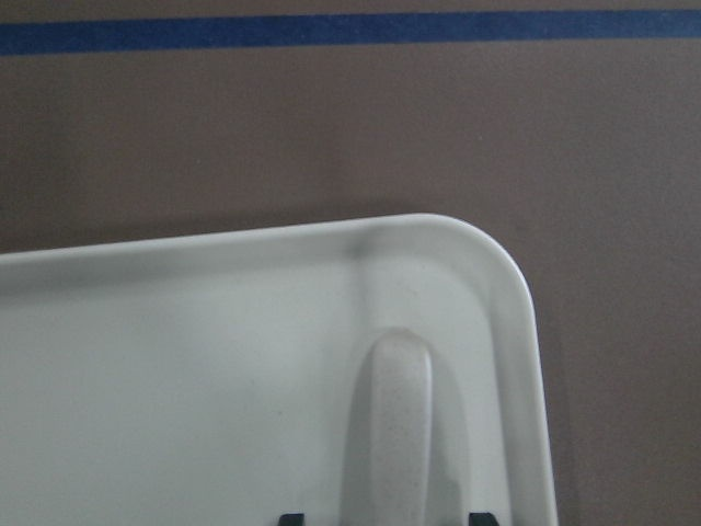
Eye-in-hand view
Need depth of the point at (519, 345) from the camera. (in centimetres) I'd estimate 16.0 centimetres.
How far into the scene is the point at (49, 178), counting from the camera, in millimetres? 153 millimetres.
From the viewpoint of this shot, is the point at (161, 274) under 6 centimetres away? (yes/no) No.
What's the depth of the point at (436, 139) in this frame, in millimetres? About 164 millimetres from the camera.
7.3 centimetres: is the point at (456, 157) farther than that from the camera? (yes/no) Yes.
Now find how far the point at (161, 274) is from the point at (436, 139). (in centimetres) My estimate is 9.5 centimetres.
